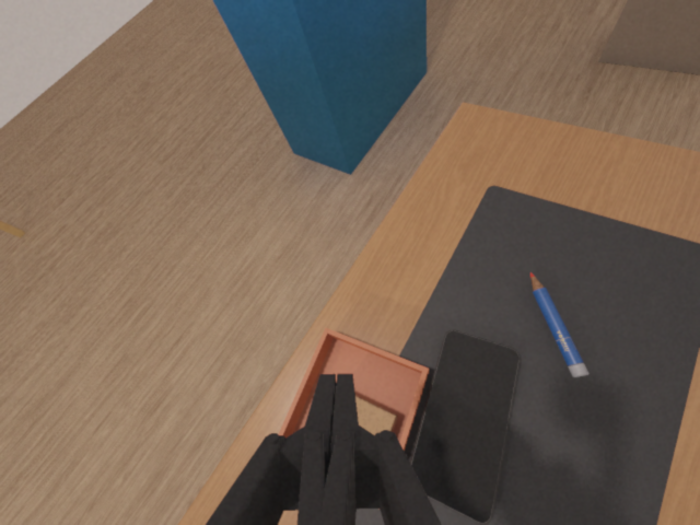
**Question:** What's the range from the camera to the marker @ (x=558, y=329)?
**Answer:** 0.29 m.

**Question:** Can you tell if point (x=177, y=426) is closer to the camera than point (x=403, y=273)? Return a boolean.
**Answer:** False

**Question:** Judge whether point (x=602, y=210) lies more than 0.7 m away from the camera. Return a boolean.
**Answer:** False

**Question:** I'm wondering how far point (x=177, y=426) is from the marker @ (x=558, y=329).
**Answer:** 1.50 m.

